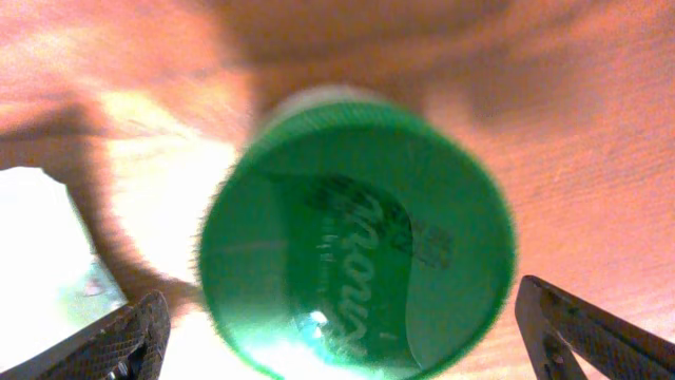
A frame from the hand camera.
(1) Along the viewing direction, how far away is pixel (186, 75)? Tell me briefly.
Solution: The image puts pixel (186, 75) at a depth of 0.135 m.
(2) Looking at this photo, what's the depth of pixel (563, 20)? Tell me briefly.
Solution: Pixel (563, 20) has a depth from the camera of 0.135 m.
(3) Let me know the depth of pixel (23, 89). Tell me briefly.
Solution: The camera depth at pixel (23, 89) is 0.133 m.
